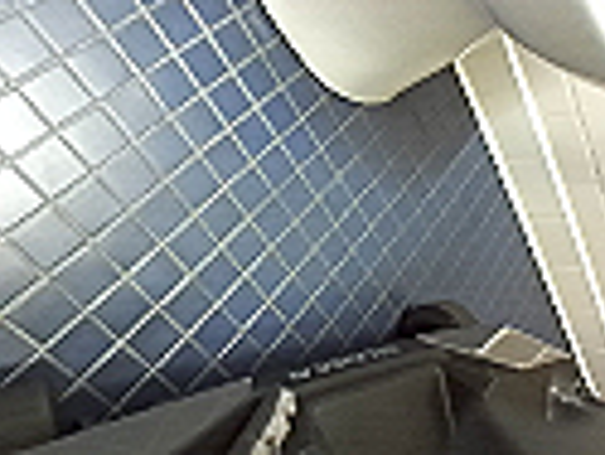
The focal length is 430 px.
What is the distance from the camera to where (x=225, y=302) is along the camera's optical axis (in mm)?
557

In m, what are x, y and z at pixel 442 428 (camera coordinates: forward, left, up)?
(0.451, -0.152, -0.217)

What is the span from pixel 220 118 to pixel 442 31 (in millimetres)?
291

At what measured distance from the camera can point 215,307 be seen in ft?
1.808

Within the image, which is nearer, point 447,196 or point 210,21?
point 210,21

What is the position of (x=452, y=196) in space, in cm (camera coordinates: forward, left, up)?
(81.0, -28.7, 6.0)

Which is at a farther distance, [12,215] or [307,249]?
[307,249]

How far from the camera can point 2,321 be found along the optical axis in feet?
1.469

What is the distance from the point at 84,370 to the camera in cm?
48.0

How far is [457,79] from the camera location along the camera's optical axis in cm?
82.3

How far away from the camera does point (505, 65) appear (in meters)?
0.763

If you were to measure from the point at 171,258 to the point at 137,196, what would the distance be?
0.084 metres

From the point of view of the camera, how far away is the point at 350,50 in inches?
22.51

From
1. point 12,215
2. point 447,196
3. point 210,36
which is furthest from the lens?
point 447,196

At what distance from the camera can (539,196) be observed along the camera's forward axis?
87.8 centimetres

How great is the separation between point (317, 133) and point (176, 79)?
0.657 feet

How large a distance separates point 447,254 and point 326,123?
0.350 metres

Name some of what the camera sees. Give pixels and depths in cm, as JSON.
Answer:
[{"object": "blue floor", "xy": [118, 220], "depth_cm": 51.0}, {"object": "white skirting", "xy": [529, 181], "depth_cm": 87.3}, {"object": "bowl", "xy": [384, 50], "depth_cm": 55.0}]
